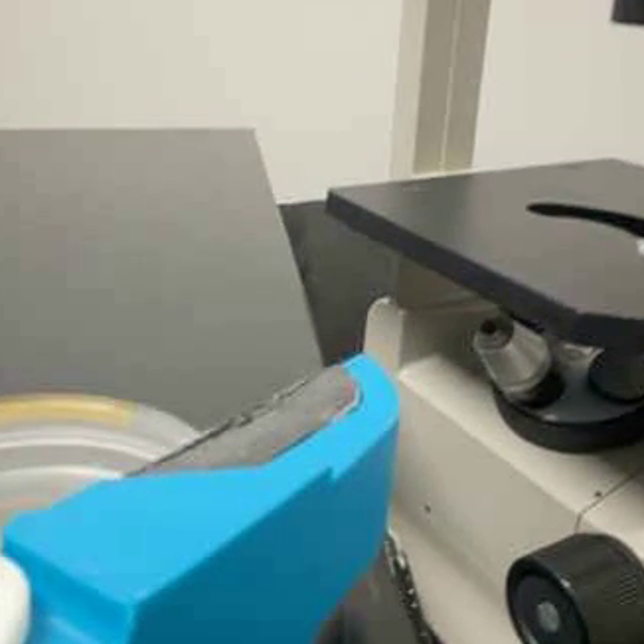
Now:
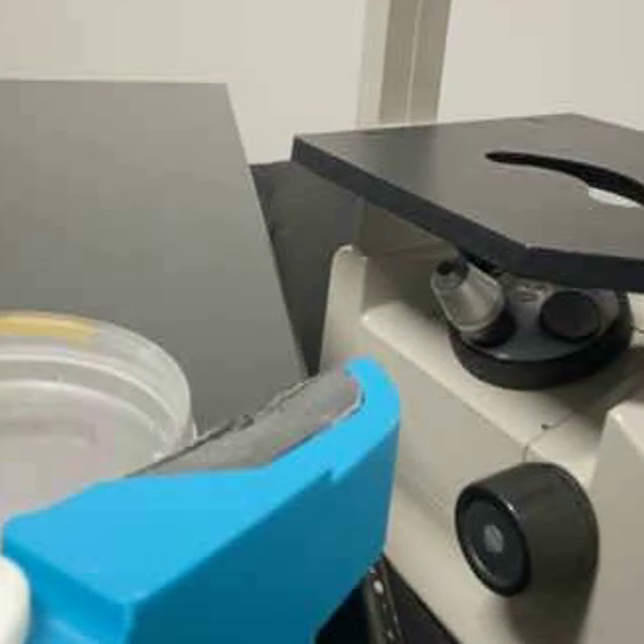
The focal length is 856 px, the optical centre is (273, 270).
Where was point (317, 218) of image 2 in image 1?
[346, 260]
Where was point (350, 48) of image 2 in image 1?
[377, 87]
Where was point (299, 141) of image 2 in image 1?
[333, 195]
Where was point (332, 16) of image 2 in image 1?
[359, 56]
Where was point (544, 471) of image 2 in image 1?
[599, 543]
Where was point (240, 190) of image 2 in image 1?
[273, 244]
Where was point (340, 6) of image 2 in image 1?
[366, 46]
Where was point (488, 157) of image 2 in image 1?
[530, 209]
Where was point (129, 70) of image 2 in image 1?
[156, 113]
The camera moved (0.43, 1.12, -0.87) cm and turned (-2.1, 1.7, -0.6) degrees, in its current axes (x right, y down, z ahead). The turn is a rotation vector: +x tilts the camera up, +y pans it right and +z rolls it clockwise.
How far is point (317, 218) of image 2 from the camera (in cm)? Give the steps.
Same point in image 1: (346, 260)
Lens distortion: small
Without the rotation = (346, 260) rotated by (2.1, -1.7, 0.6) degrees = (321, 229)
Shift in y = 229 − 218 = 11 px
Pixels from centre = 229 − 270 = -41 px
Depth = (focal length × move down − pixels from centre × move ahead) ÷ shift = (856 × 1.12 − (-41) × (-0.87)) ÷ 11 = (958.72 − 35.67) ÷ 11 = 923.05 ÷ 11 = 83.9 cm
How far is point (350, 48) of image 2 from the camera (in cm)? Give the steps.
Same point in image 1: (377, 87)
Lens distortion: small
Without the rotation = (377, 87) rotated by (2.1, -1.7, 0.6) degrees = (354, 56)
Shift in y = 56 − 48 = 8 px, too small to triangulate
Estimated depth ≈ 105.4 cm
